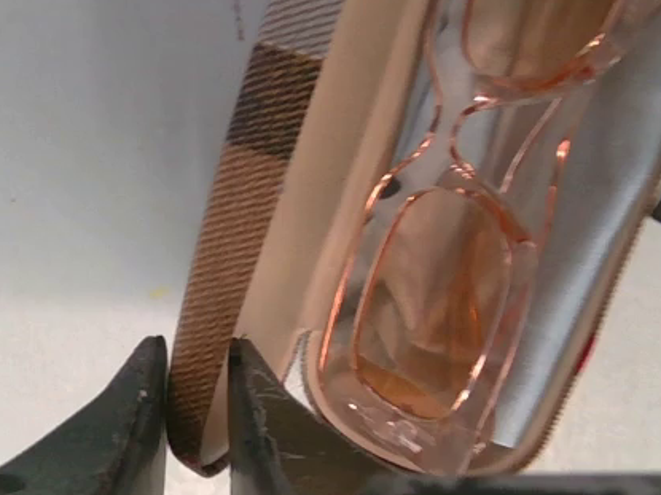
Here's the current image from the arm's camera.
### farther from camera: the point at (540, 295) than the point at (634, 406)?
no

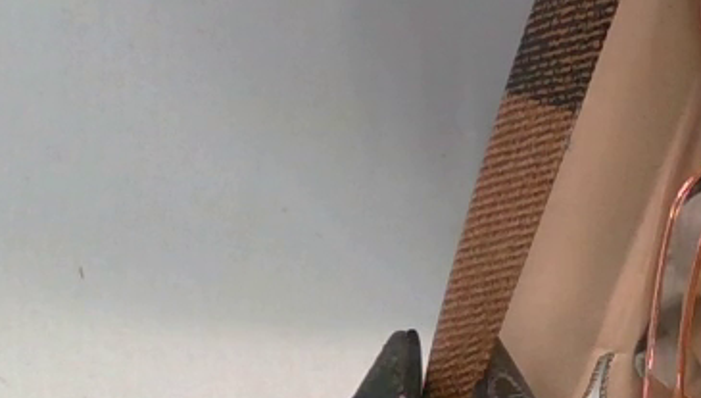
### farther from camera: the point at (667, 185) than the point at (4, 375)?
no

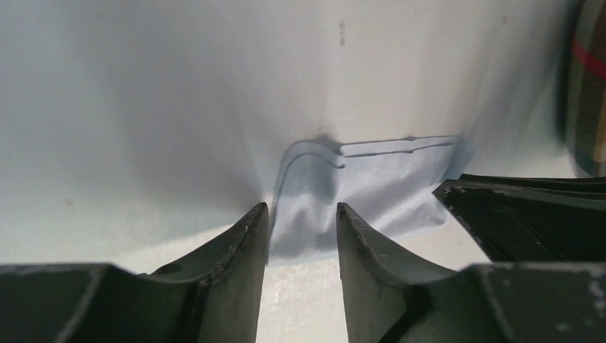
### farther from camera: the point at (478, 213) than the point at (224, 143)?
yes

